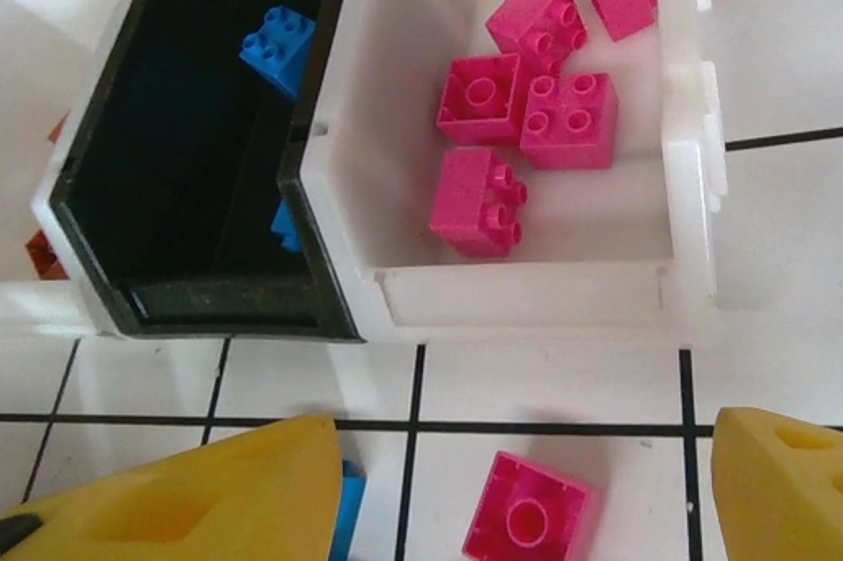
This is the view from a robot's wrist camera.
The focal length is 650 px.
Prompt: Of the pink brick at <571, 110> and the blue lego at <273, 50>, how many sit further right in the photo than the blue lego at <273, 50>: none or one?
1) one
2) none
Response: 1) one

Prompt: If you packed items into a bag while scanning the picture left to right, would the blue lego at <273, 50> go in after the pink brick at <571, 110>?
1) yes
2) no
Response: 2) no

